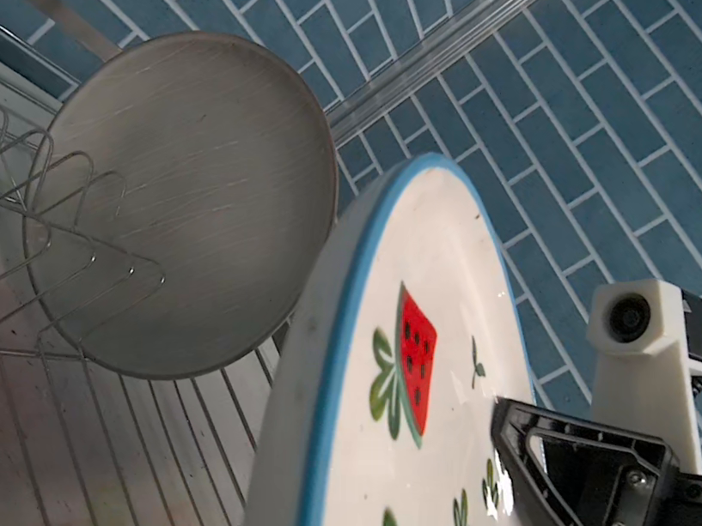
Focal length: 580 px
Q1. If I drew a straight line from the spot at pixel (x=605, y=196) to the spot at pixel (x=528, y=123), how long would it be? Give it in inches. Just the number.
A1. 5.0

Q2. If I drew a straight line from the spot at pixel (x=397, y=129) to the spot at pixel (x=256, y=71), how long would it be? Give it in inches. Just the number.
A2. 18.6

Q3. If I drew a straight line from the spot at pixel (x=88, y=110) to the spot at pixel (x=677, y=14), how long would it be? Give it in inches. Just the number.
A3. 26.4

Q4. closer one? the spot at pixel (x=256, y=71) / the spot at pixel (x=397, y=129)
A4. spot at pixel (x=256, y=71)

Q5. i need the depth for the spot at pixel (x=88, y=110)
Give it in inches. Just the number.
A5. 14.4

